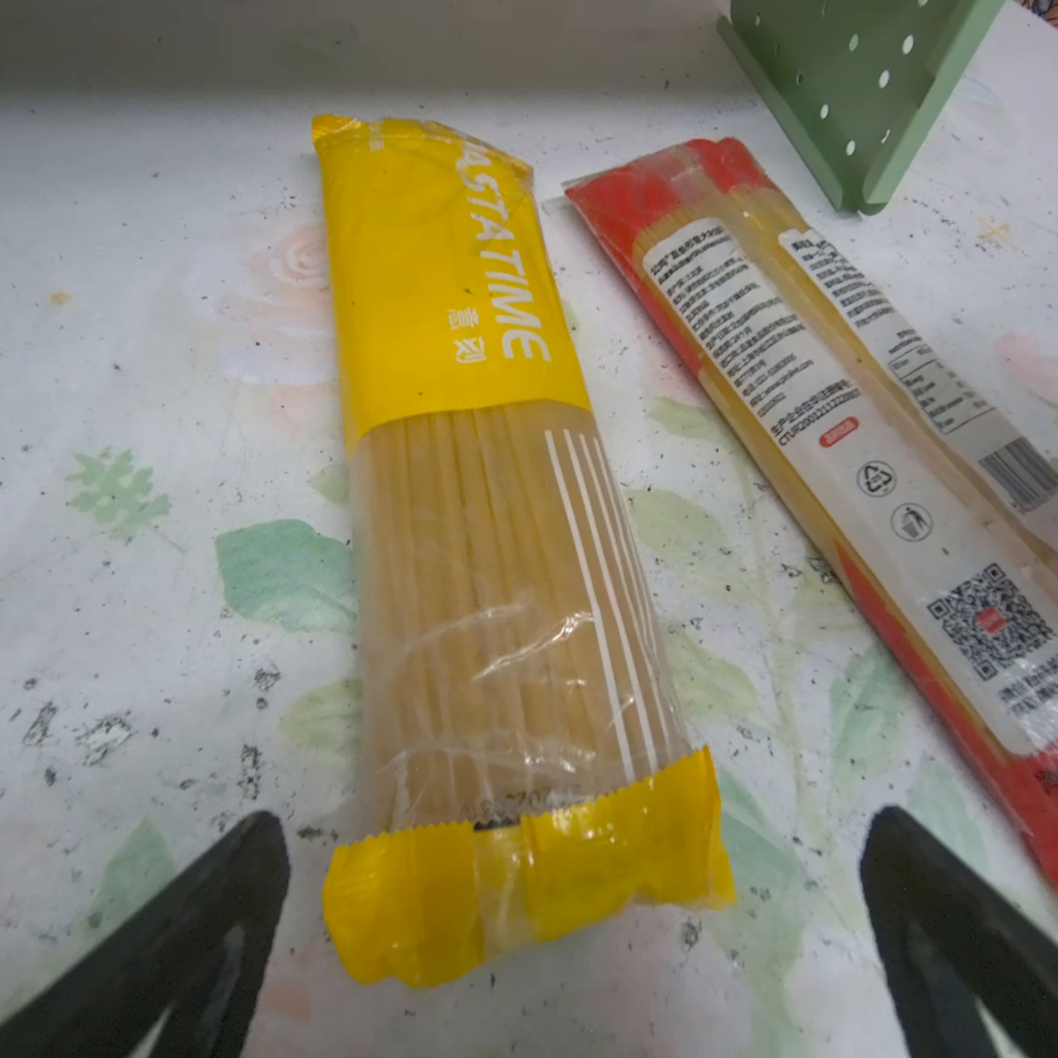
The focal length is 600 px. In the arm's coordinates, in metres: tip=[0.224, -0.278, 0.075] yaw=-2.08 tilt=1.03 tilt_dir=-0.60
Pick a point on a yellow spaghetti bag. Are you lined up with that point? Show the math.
Yellow spaghetti bag: pixel (538, 780)
Spot straight below the gripper: (551, 866)
Gap right in the image ≈ -0.004 m
Gap up in the image ≈ 0.015 m
Image right, in the arm's axes = (cos(yaw), sin(yaw)) = (cos(-2.08), sin(-2.08)) = (-0.487, -0.873)
Image up, in the arm's axes = (-sin(yaw), cos(yaw)) = (0.873, -0.487)
Move = gap right × image right + gap up × image up = -0.004 × (-0.487, -0.873) + 0.015 × (0.873, -0.487) = (0.015, -0.004) m
New position = tip + move = (0.224, -0.278) + (0.015, -0.004) = (0.239, -0.282) m
Length of the move = √(0.015² + (-0.004)²) = 0.016 m
Lined up (within 0.02 m)? 0.016 < 0.02, so yes
